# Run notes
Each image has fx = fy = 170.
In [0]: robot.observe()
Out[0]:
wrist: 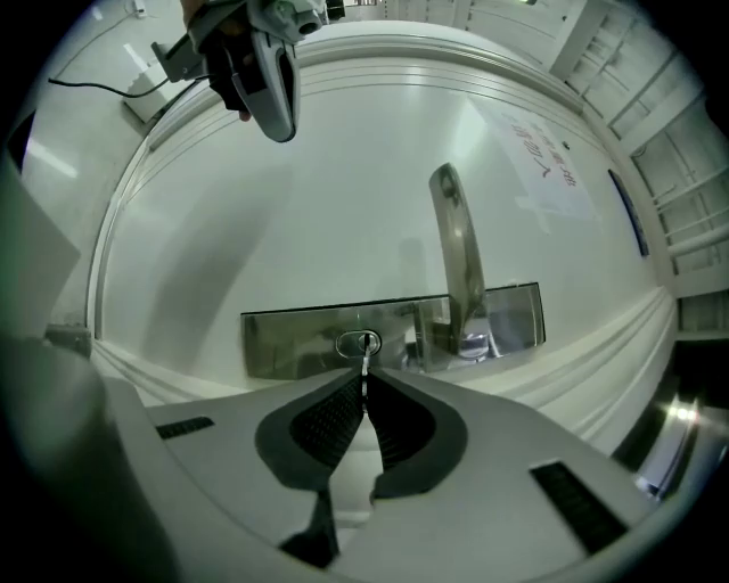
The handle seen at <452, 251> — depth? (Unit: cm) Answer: The depth is 10.3 cm.
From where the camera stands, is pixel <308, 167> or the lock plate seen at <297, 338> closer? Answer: Going with the lock plate seen at <297, 338>.
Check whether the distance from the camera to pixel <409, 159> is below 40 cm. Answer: Yes.
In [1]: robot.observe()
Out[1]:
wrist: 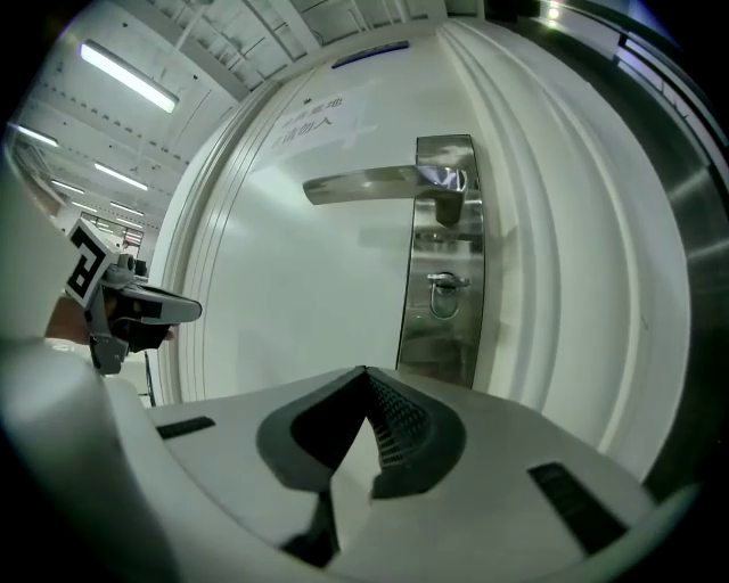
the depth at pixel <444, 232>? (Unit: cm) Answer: 15.0 cm.
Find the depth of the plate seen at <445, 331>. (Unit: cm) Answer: Depth: 13.9 cm.
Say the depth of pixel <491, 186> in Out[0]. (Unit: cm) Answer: About 17.7 cm.
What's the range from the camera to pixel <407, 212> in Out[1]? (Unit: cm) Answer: The camera is 17.7 cm from pixel <407, 212> in Out[1].
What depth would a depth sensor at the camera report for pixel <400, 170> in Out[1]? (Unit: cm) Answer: Depth: 10.8 cm.
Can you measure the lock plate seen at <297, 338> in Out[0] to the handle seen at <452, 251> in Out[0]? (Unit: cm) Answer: 15.2 cm
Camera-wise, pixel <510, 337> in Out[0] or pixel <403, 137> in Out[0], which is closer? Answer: Closer: pixel <510, 337> in Out[0]
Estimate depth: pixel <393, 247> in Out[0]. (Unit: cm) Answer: Close to 17.1 cm.
